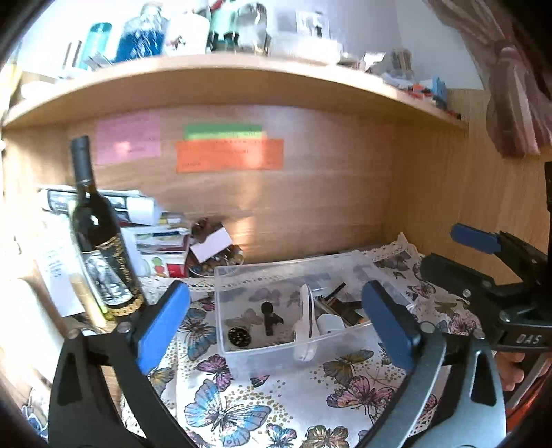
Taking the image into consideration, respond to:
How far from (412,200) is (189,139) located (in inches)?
20.04

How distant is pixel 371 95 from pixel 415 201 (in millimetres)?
332

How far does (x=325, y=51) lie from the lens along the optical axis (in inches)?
5.50

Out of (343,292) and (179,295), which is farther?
(343,292)

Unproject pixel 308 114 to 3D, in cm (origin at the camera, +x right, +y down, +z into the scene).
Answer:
(6.5, -21.7, 38.3)

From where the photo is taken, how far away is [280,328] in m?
0.289

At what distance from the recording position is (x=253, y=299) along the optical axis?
344 millimetres

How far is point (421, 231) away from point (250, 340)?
0.436m

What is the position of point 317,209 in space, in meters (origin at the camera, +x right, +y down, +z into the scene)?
(0.093, -0.030, 0.473)

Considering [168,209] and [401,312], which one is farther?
[168,209]

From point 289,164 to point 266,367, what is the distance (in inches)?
14.11

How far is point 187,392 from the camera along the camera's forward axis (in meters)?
0.174

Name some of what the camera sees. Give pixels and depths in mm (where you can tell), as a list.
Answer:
- dark wine bottle (100,242): 184 mm
- butterfly-print cloth (276,402): 177 mm
- clear plastic bin (276,345)
- white oblong plastic gadget (306,319): 263 mm

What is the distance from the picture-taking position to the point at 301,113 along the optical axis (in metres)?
0.378

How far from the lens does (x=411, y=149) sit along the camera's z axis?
1.376ft

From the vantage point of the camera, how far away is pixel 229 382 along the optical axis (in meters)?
0.198

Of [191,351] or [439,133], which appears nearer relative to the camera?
[191,351]

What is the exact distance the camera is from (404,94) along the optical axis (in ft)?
0.640
